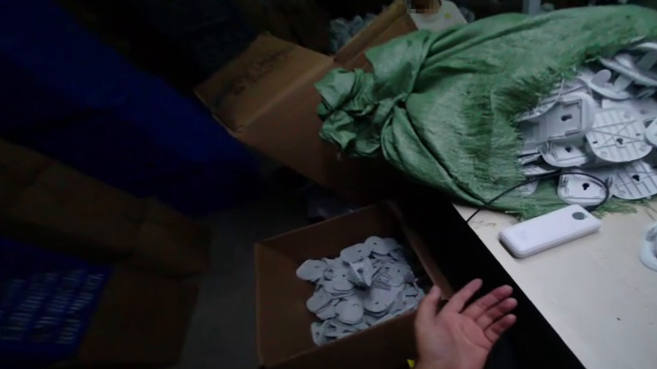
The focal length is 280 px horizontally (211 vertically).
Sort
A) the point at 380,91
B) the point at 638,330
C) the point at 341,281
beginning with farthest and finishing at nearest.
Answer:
the point at 341,281 → the point at 380,91 → the point at 638,330

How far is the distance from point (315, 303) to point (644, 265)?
3.761ft

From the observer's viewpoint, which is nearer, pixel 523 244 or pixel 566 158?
pixel 523 244

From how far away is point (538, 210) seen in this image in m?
0.40

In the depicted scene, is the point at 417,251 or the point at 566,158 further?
the point at 417,251

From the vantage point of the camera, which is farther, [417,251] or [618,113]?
[417,251]

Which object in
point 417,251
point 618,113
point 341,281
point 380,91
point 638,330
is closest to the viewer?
point 638,330

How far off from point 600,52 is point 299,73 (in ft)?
2.30

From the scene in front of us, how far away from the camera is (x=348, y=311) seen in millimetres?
1040

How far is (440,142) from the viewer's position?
1.627 ft

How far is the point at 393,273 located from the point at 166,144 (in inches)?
58.94

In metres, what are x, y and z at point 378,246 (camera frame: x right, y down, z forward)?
(0.190, 0.341, 1.203)

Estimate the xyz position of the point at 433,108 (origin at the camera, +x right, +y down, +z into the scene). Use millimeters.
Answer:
(179, -177, 519)

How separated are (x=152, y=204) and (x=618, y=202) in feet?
6.33

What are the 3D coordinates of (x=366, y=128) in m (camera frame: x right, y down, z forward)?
(0.091, -0.167, 0.722)

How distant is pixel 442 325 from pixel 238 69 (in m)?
1.15

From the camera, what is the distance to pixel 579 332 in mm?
224

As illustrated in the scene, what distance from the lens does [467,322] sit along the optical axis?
0.28 m

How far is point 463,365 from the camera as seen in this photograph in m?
0.22

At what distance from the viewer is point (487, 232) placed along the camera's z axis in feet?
1.37

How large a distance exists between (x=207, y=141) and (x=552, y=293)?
1.97 m

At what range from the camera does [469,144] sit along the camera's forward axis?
47.6cm

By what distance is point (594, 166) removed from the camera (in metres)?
0.38
